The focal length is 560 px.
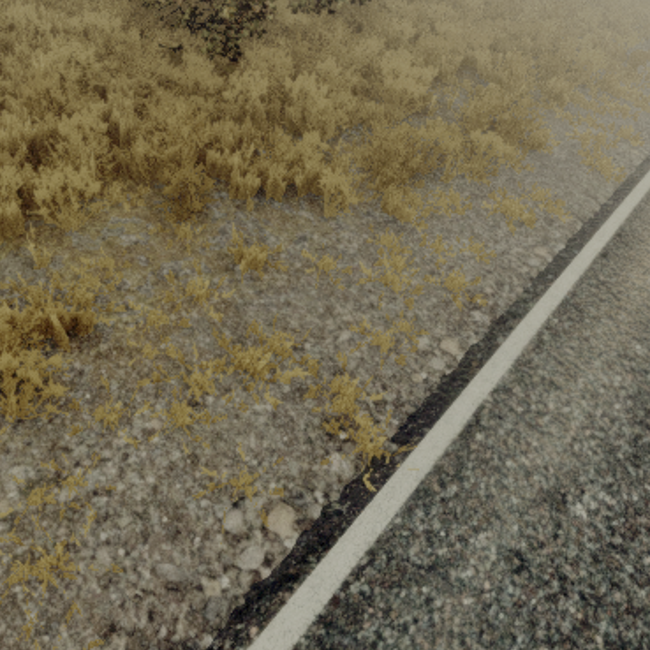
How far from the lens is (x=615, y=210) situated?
25.9ft

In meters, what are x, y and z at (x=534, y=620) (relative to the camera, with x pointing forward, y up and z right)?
(3.75, -1.76, 1.26)

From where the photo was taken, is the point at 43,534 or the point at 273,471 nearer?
the point at 43,534

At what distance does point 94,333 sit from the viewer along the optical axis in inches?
165

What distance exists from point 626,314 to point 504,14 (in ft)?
31.0

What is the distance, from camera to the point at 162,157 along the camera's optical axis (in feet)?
17.9

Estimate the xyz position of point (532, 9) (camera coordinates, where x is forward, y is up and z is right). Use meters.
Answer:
(14.01, 8.21, 5.37)

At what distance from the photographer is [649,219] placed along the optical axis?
26.1 ft

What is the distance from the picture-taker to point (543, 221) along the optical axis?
738cm

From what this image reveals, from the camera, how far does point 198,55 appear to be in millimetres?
7423

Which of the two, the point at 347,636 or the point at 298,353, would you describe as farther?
the point at 298,353

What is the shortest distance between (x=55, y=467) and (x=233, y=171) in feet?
10.6

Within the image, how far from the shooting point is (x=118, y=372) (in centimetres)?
407

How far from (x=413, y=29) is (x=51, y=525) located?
31.3 ft

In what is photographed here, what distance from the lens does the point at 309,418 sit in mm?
4368

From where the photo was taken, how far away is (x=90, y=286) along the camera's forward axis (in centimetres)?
424

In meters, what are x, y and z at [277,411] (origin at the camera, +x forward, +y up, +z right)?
(4.31, -0.62, -0.37)

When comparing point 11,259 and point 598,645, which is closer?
point 598,645

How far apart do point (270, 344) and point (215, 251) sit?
1198 mm

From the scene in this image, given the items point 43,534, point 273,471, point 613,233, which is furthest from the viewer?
point 613,233

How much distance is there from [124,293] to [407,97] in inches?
202

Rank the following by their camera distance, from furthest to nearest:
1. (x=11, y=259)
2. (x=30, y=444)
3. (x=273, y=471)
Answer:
(x=11, y=259) > (x=273, y=471) > (x=30, y=444)

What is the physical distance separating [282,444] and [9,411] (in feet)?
5.91
